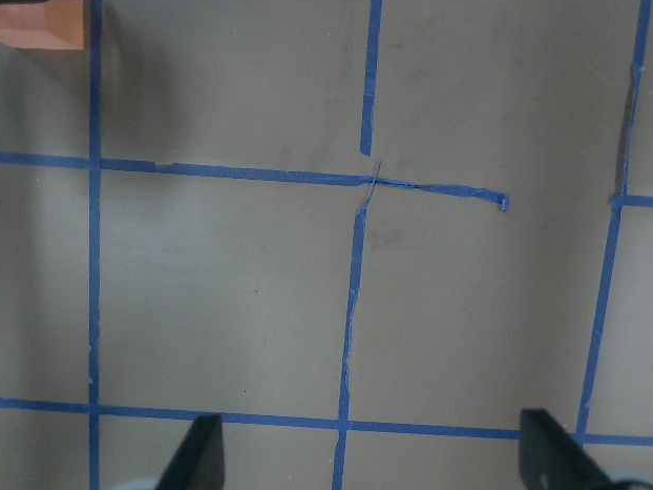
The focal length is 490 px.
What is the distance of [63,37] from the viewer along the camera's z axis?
0.394 m

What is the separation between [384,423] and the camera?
476mm

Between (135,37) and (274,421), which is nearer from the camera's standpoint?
(135,37)

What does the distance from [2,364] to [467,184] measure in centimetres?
47.1

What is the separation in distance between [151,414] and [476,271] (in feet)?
1.119

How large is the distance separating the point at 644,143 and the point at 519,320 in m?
0.195

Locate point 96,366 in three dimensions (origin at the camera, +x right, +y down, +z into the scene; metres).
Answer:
(-0.221, 0.116, 0.467)

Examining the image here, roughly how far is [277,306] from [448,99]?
244 mm

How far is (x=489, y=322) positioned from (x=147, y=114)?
0.368 meters

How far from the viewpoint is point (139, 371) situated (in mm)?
468

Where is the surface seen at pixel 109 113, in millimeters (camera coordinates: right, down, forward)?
(-192, -117, 434)

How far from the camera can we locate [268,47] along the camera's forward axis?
0.426 metres

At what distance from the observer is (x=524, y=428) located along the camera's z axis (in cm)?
14.0

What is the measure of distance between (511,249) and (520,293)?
43 millimetres

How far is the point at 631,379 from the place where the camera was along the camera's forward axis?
47.0cm

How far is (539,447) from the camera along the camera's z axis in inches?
5.14

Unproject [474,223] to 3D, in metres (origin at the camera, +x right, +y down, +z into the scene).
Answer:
(0.136, -0.020, 0.448)

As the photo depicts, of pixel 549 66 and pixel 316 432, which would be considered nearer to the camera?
pixel 549 66

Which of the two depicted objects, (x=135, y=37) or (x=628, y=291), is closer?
(x=135, y=37)

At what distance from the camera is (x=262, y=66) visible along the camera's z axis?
1.405ft

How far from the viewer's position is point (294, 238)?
1.477ft
